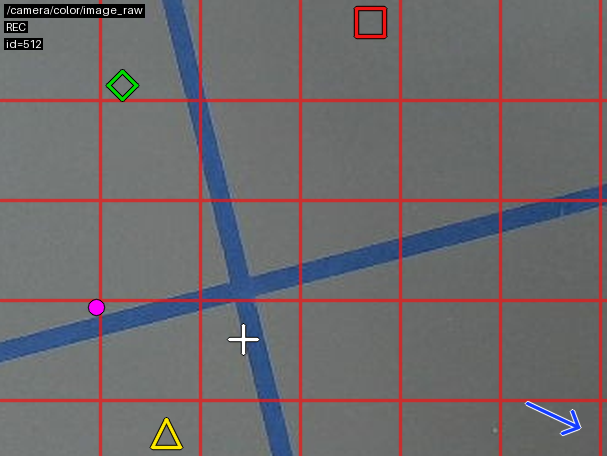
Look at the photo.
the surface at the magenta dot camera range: 42.8 cm
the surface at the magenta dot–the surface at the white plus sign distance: 7.7 cm
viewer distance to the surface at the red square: 44.0 cm
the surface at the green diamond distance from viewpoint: 44.4 cm
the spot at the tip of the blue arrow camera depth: 40.2 cm
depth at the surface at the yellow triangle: 41.6 cm
